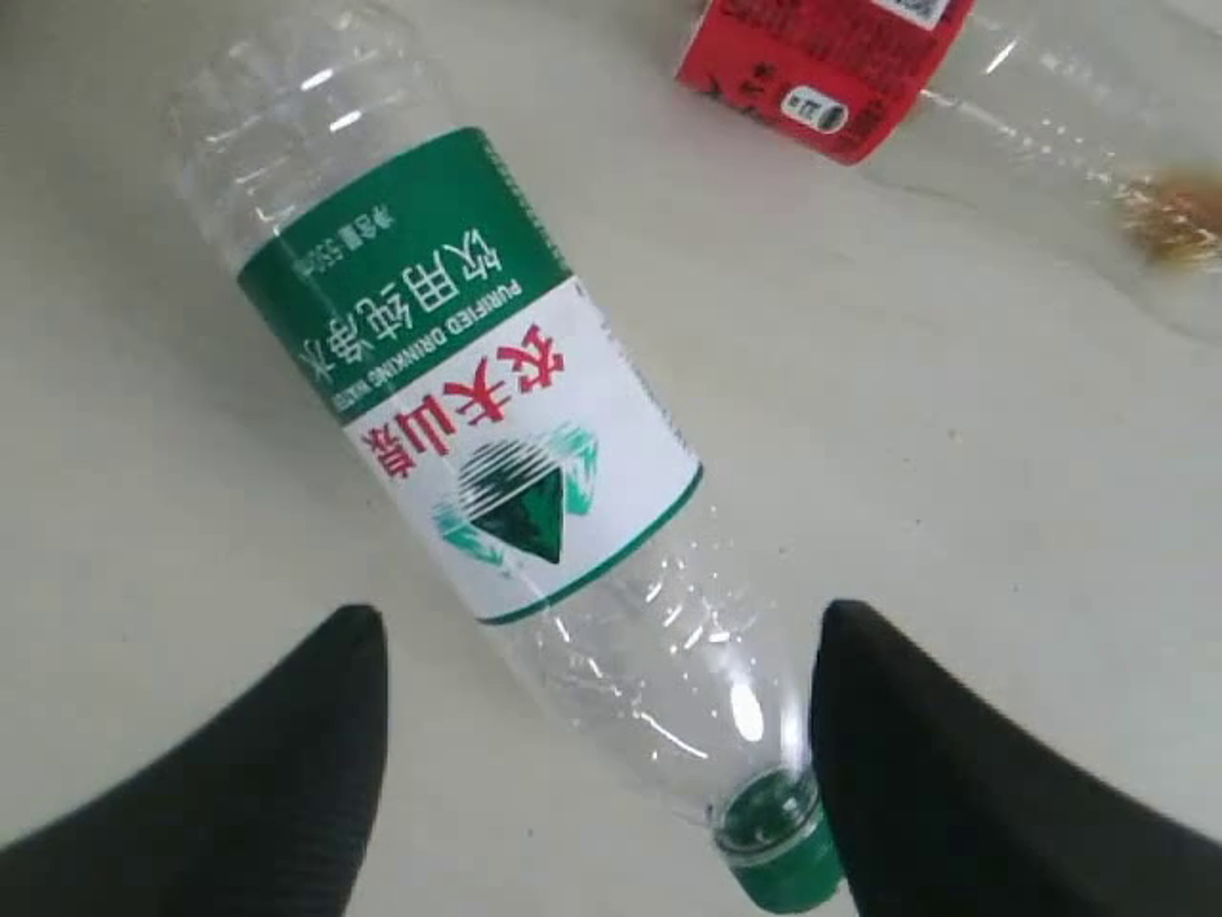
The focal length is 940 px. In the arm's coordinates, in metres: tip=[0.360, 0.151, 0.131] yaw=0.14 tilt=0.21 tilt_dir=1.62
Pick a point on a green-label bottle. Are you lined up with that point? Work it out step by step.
Green-label bottle: at (480, 423)
Spot straight below the gripper: (593, 533)
Error right in the picture ~ -0.022 m
Error up in the picture ~ 0.021 m
Picture right, in the arm's axes = (cos(yaw), sin(yaw)) = (cos(0.14), sin(0.14)) = (0.990, 0.140)
Picture up, in the arm's axes = (-sin(yaw), cos(yaw)) = (-0.140, 0.990)
Move = error right * picture right + error up * picture up = -0.022 * (0.990, 0.140) + 0.021 * (-0.140, 0.990) = (-0.025, 0.018) m
Goal = tip + move = (0.360, 0.151) + (-0.025, 0.018) = (0.335, 0.169) m
Length of the move = sqrt((-0.025)**2 + 0.018**2) = 0.031 m
Lined up (within 0.02 m)? 0.031 >= 0.02, so no
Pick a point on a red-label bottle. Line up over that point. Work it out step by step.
Red-label bottle: at (821, 65)
Spot straight below the gripper: (593, 533)
Error right in the picture ~ 0.042 m
Error up in the picture ~ 0.091 m
Picture right, in the arm's axes = (cos(yaw), sin(yaw)) = (cos(0.14), sin(0.14)) = (0.990, 0.140)
Picture up, in the arm's axes = (-sin(yaw), cos(yaw)) = (-0.140, 0.990)
Move = error right * picture right + error up * picture up = 0.042 * (0.990, 0.140) + 0.091 * (-0.140, 0.990) = (0.029, 0.096) m
Goal = tip + move = (0.360, 0.151) + (0.029, 0.096) = (0.389, 0.247) m
Length of the move = sqrt(0.029**2 + 0.096**2) = 0.100 m
Already lined up (within 0.02 m)? 0.100 >= 0.02, so no
